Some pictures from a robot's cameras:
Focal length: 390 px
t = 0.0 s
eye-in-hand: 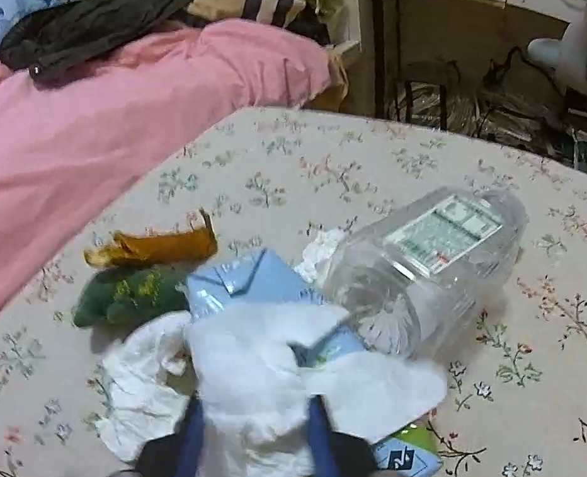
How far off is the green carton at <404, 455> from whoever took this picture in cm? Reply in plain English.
Estimated at 10.6 cm.

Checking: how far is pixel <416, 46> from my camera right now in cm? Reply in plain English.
145.8 cm from the camera.

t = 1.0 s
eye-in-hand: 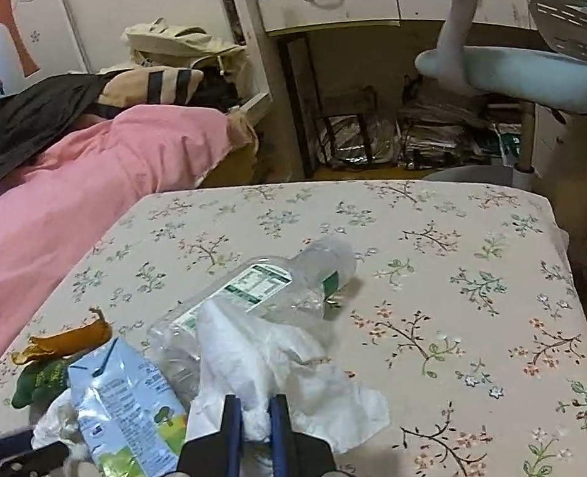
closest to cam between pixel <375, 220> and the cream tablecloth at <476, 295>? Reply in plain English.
The cream tablecloth at <476, 295> is in front.

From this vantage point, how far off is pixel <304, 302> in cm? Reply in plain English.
Somewhere near 23.3 cm.

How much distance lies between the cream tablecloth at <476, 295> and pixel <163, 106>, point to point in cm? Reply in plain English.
Best guess: 67.2 cm.

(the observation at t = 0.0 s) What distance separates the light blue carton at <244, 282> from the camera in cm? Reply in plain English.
The depth is 16.4 cm.

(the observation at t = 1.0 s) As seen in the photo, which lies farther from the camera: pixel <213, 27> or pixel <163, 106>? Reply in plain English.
Pixel <213, 27>, it's more distant.

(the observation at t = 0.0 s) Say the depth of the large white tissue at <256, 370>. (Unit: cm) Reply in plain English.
Roughly 12.3 cm from the viewpoint.

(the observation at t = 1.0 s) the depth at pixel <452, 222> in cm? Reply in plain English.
Estimated at 35.3 cm.

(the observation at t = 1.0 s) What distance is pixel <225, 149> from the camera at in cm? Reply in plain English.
Roughly 71.9 cm.

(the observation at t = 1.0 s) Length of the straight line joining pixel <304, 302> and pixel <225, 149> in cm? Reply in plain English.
54.6 cm

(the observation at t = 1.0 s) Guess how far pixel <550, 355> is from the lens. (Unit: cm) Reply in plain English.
It's roughly 21.1 cm from the lens.

